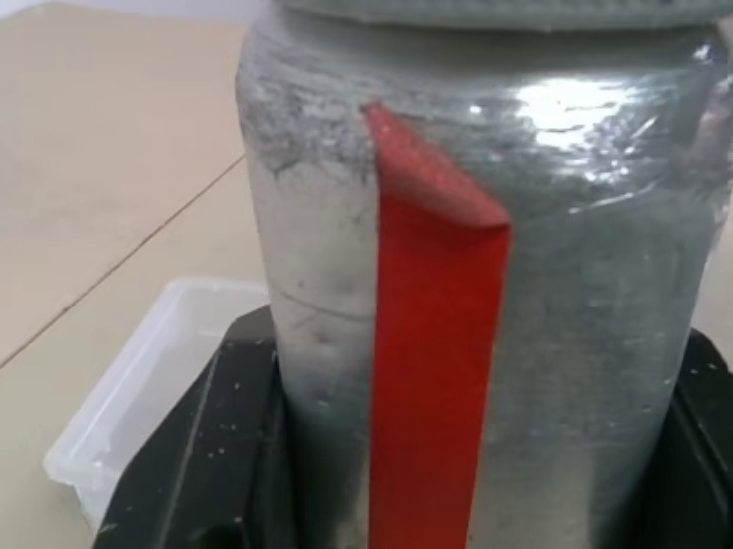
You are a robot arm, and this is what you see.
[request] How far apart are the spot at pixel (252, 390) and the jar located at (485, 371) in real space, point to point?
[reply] 2.5 centimeters
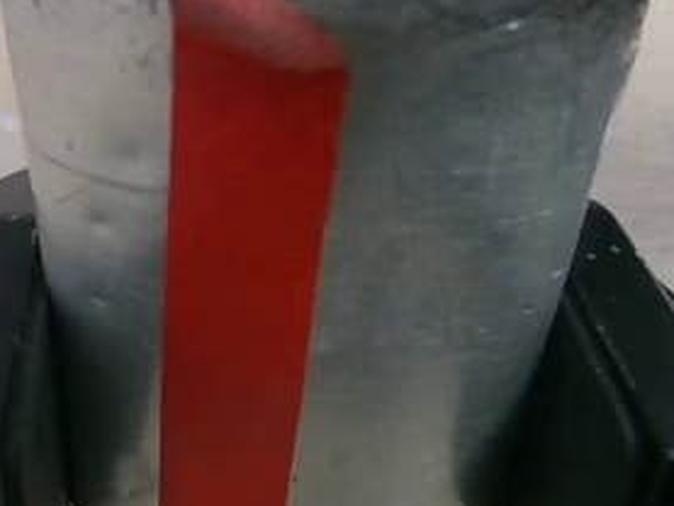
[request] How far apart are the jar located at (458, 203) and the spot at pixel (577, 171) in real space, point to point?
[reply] 1.0 centimeters
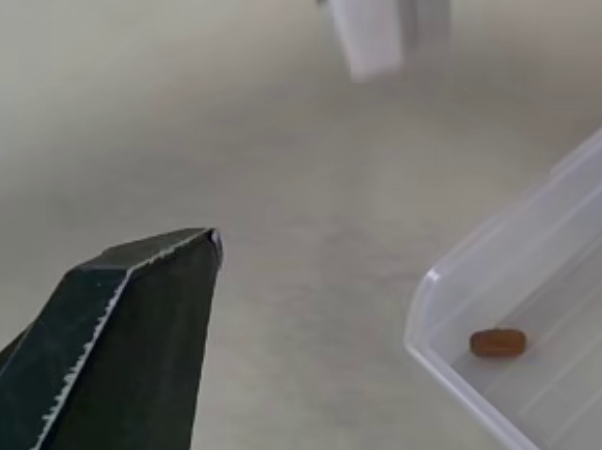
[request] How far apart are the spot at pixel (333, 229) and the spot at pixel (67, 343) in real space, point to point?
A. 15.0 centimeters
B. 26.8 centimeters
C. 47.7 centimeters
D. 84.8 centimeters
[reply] B.
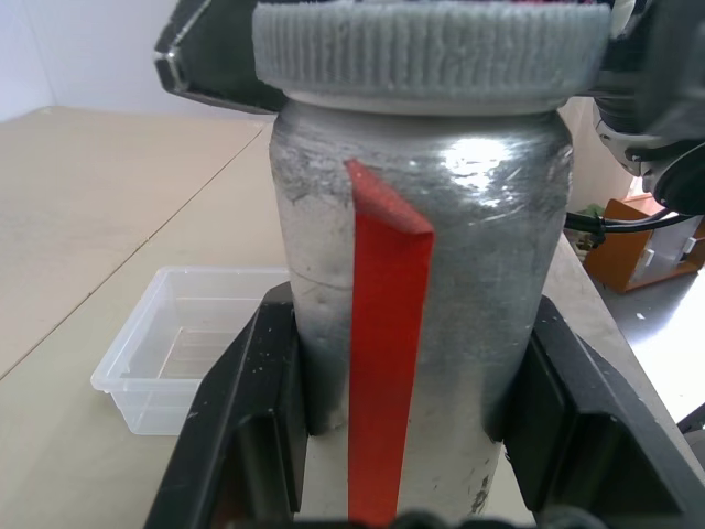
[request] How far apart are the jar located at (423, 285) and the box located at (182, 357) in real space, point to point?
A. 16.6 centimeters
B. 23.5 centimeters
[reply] B.
